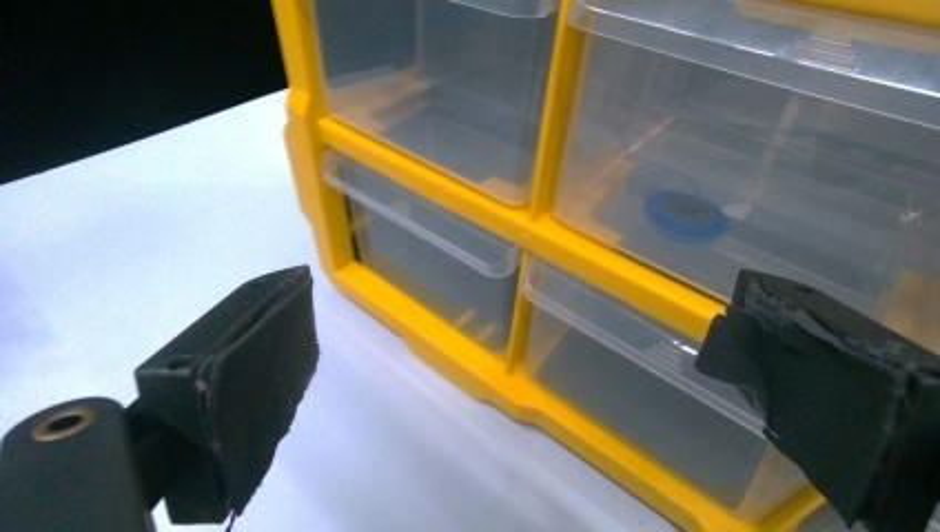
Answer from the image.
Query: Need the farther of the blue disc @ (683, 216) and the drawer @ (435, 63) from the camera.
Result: The drawer.
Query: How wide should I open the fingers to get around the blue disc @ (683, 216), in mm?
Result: 15 mm.
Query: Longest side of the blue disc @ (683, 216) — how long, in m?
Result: 0.022 m.
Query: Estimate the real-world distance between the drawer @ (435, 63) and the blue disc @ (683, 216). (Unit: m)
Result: 0.098 m.
